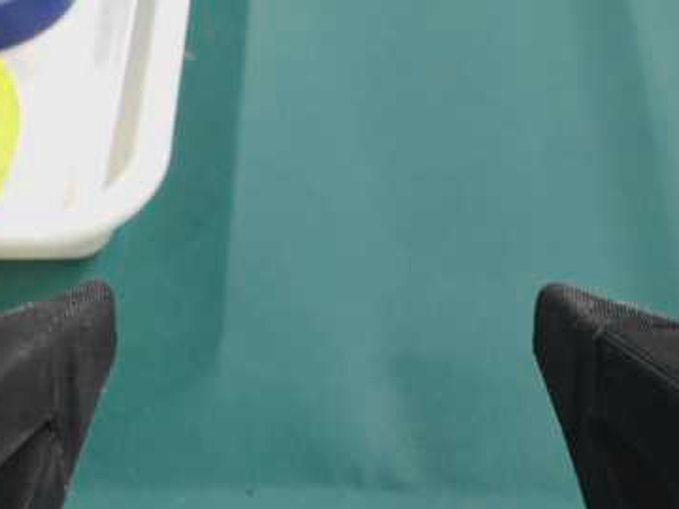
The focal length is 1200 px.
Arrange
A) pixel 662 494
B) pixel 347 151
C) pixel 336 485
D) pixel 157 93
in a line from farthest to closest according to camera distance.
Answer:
pixel 347 151 > pixel 157 93 > pixel 336 485 > pixel 662 494

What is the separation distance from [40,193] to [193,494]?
0.115 metres

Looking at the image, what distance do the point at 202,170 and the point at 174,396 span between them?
3.20 inches

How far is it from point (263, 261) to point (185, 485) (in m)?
0.074

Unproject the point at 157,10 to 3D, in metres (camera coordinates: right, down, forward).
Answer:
(-0.055, -0.073, 0.360)

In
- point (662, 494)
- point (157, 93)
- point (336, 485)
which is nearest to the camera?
point (662, 494)

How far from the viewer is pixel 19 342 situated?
13.1 cm

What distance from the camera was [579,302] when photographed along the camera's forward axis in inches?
5.94

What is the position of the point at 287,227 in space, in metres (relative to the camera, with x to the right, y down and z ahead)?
(-0.016, -0.008, 0.359)

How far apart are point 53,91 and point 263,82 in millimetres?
70

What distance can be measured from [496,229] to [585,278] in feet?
0.098

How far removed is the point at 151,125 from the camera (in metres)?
0.333

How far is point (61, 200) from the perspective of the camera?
366mm

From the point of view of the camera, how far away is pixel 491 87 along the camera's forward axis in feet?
1.289

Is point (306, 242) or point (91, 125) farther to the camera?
point (91, 125)

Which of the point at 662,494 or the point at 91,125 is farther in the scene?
the point at 91,125

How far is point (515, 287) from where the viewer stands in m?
0.345

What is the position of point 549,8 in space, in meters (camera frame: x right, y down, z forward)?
(0.072, -0.084, 0.415)

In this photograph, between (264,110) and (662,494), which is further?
(264,110)

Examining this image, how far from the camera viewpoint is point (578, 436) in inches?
5.94

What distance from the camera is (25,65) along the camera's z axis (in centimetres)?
40.2

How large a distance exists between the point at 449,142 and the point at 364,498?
0.410 feet

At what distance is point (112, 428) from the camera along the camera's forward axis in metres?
0.319
